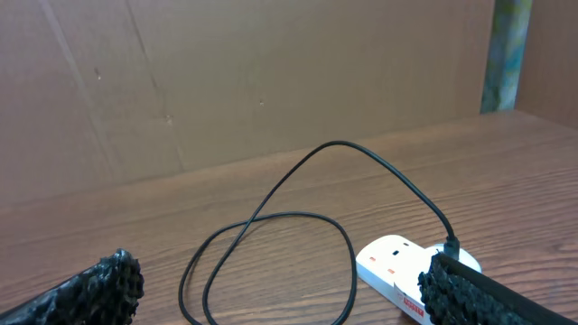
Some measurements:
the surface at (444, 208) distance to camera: 39.1 cm
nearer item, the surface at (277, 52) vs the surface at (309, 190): the surface at (309, 190)
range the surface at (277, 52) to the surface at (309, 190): 27.5 cm
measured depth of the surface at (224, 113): 60.2 cm
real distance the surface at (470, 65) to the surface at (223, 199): 57.5 cm
